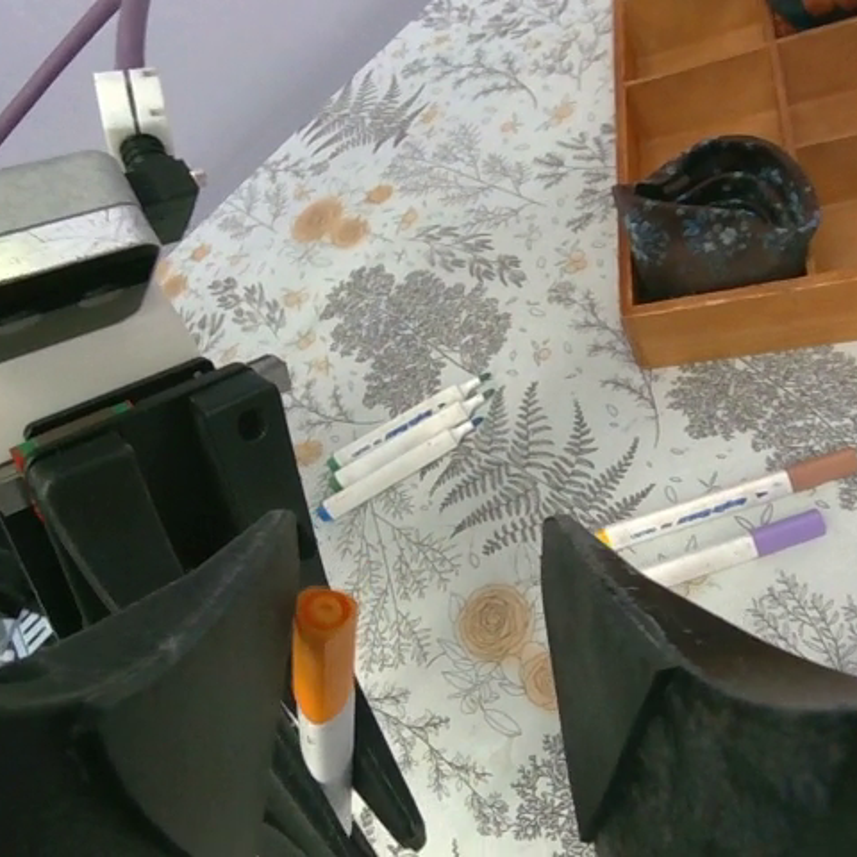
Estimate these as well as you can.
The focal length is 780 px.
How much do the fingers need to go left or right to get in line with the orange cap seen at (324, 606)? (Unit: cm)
1.8 centimeters to the left
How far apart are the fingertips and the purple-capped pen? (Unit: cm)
25.1 centimeters
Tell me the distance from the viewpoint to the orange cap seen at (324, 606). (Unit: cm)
14.5 centimeters
